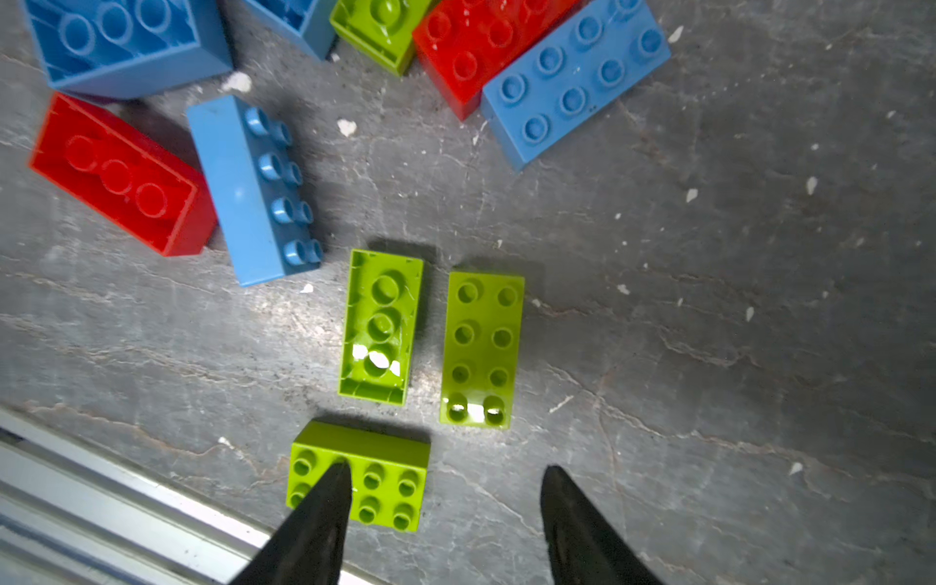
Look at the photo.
Query: Turned a quarter turn counterclockwise, would the blue two-by-four studded plastic brick seen at column 602, row 51 sit above the green brick seen at column 385, row 279 in the picture?
Result: yes
Query: Suppose a bug flipped the camera feed horizontally. Would the green brick seen at column 385, row 279 then show up to the right or left of the blue two-by-four studded plastic brick seen at column 602, row 51?
Result: right
